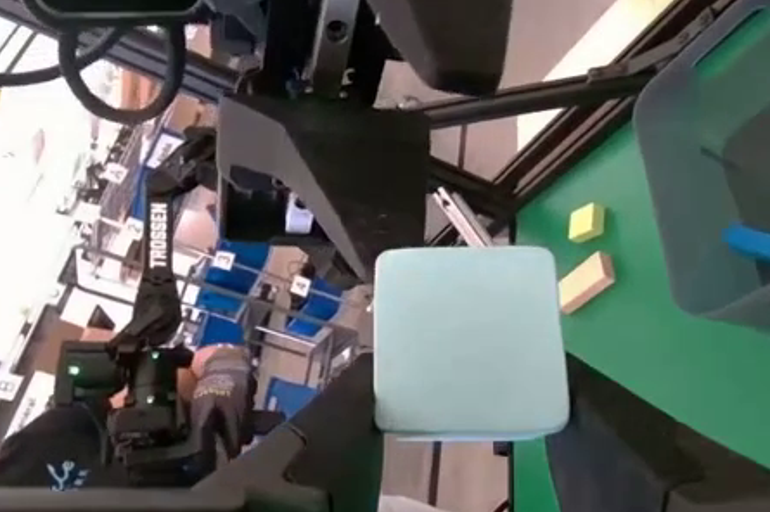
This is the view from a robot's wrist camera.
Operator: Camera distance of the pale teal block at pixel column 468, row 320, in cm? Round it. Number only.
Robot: 9
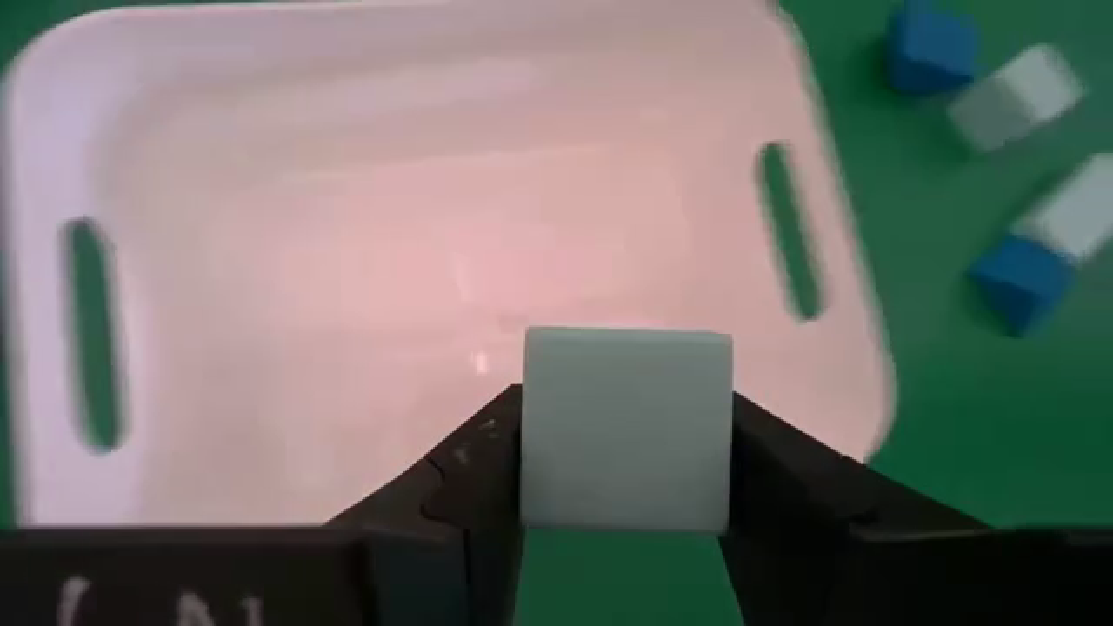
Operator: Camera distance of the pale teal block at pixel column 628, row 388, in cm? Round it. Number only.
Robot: 9
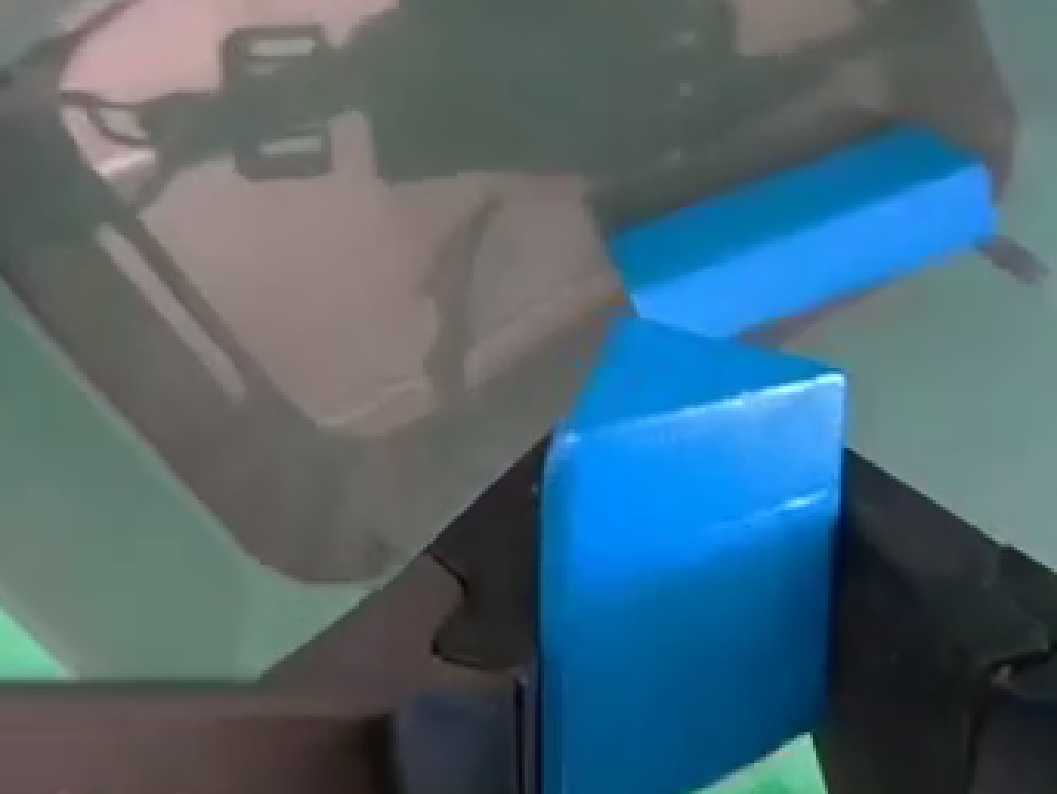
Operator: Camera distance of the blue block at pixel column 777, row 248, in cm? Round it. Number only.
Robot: 18
